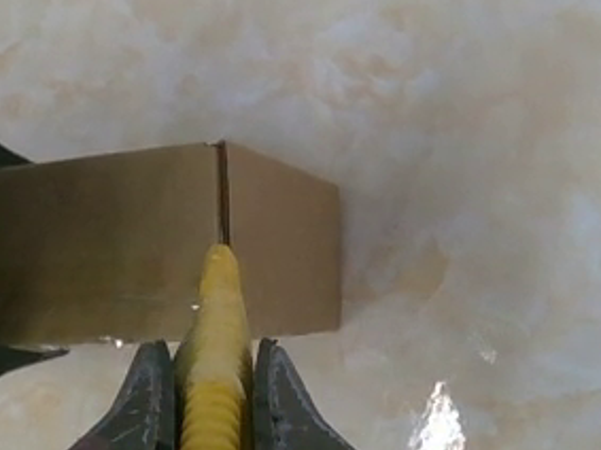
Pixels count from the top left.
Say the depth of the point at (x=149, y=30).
338 mm
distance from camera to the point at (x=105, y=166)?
220 mm
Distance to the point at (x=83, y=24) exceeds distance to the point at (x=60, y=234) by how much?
129 mm
